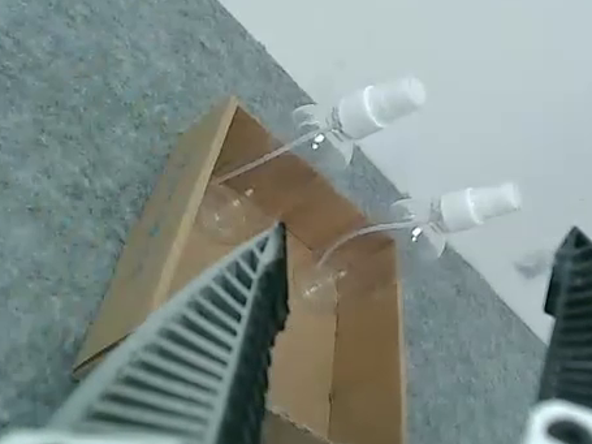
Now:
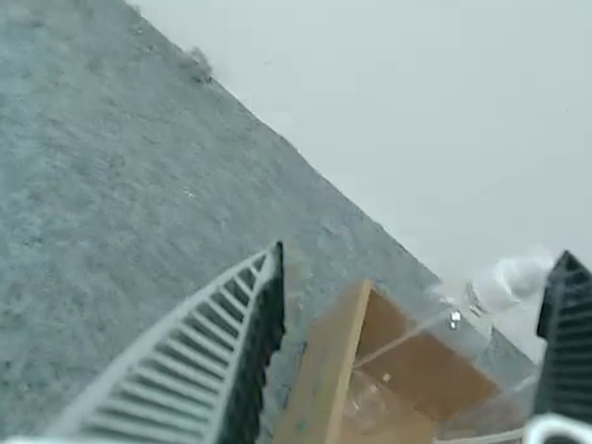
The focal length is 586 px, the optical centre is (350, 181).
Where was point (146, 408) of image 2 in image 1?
on the gripper
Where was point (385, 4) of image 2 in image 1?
out of view
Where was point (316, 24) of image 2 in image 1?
out of view
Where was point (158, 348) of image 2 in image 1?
on the gripper
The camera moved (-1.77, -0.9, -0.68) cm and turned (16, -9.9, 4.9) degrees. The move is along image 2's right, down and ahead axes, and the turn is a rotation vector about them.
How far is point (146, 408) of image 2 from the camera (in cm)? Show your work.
Same point in image 1: it moves with the camera, so can't triangulate
Depth by eye ~ 8.3 cm
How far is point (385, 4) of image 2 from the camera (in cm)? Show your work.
Same point in image 1: out of view, so can't triangulate
Depth by eye ~ 49.9 cm
